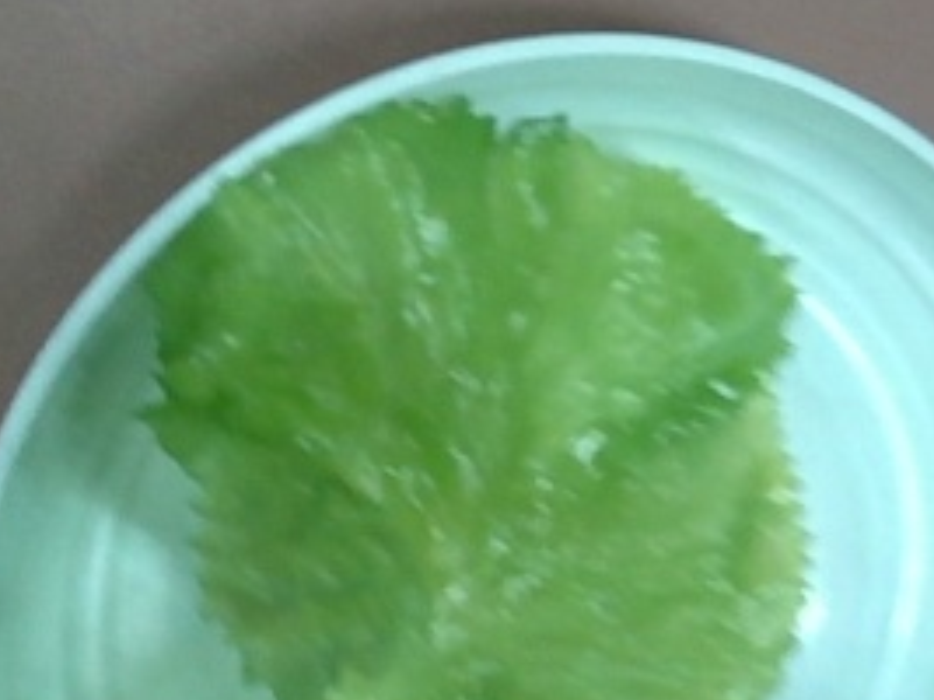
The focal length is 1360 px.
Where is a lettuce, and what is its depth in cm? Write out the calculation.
Position in the image: (470, 351)
Opposite edges: (201, 565), (803, 571)
Size in the image = √((803 - 201)² + (571 - 565)²) = 602 px
Actual size ≈ 9.9 cm
Distance from the camera = focal length × actual size / size in the image = 1360 × 9.9 / 602 = 22.4 cm
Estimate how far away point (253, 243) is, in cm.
20.0
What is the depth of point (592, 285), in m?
0.219
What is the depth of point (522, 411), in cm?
22.0
